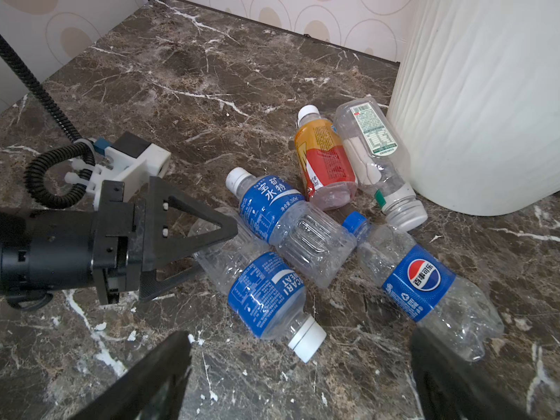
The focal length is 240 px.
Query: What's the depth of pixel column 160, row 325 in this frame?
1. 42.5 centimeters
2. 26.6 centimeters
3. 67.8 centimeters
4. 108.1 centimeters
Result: 2
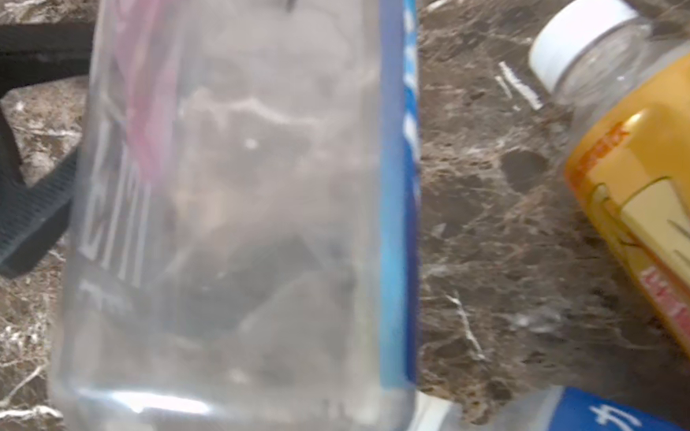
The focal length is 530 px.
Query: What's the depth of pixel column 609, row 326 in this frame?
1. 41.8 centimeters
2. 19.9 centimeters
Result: 2
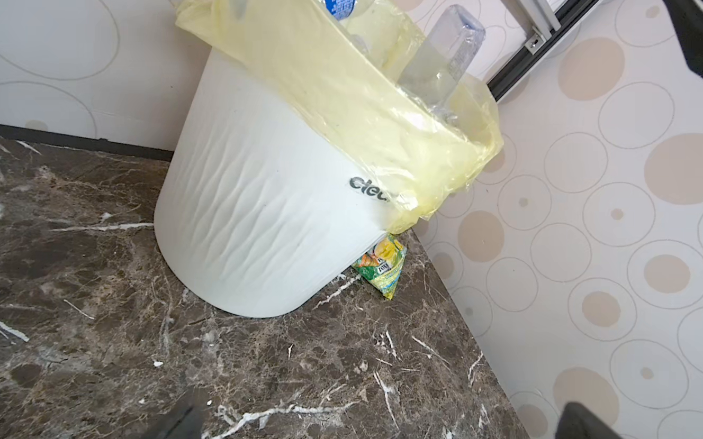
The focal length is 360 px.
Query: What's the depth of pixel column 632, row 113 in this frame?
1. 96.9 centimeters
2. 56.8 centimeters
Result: 2
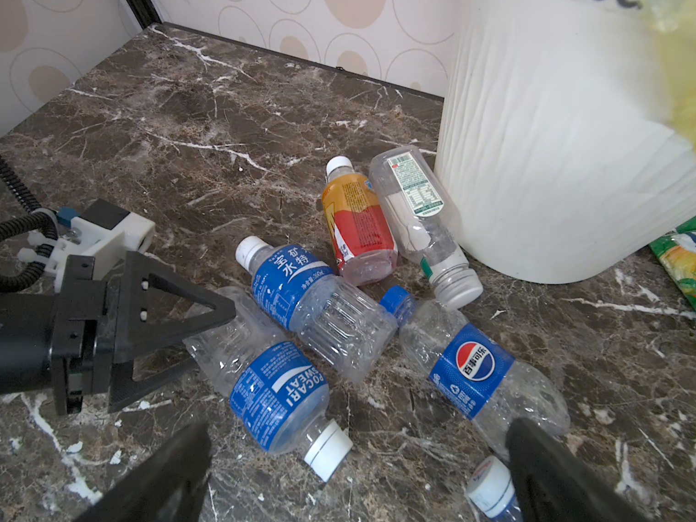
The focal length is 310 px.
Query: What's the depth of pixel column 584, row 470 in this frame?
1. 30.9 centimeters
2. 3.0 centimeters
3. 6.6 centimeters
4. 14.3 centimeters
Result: 3
